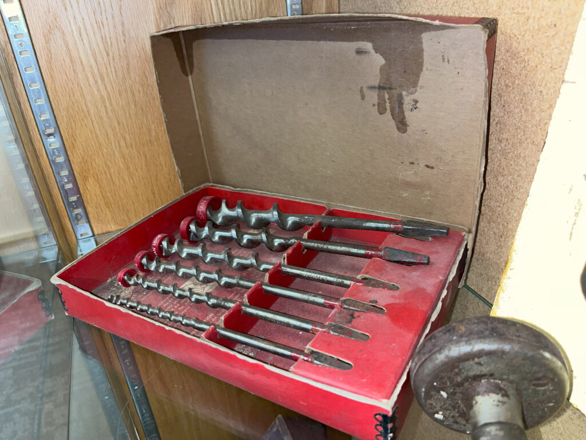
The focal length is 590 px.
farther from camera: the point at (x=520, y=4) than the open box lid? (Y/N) N
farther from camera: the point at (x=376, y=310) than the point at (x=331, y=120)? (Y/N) N
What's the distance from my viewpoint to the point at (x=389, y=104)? 44.1 cm
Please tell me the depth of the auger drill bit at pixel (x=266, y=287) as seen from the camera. 42.6 cm
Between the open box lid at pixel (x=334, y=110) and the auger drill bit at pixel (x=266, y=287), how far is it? 15.3 cm
